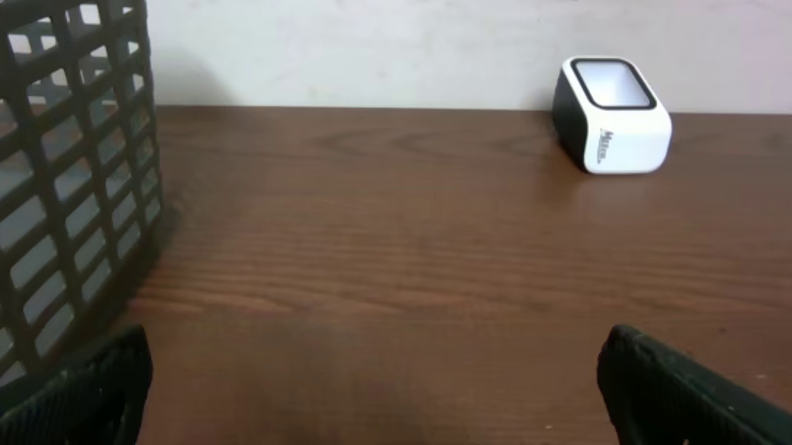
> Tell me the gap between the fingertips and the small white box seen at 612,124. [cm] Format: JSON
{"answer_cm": 44}
